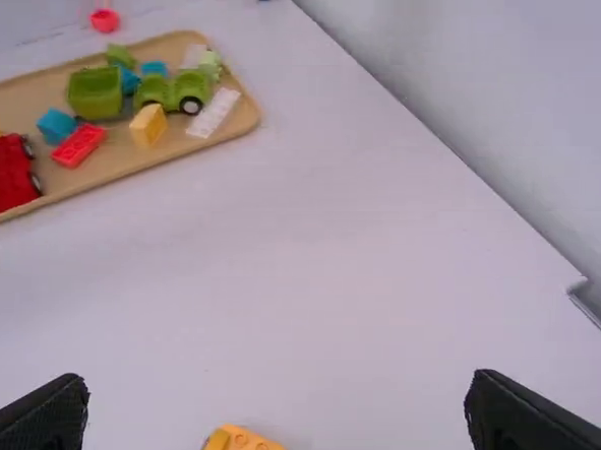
forward TCP travel left to the yellow block @ (147, 126) = 41.2 centimetres
L/R of the yellow block @ (147, 126) w.r.t. gripper = left
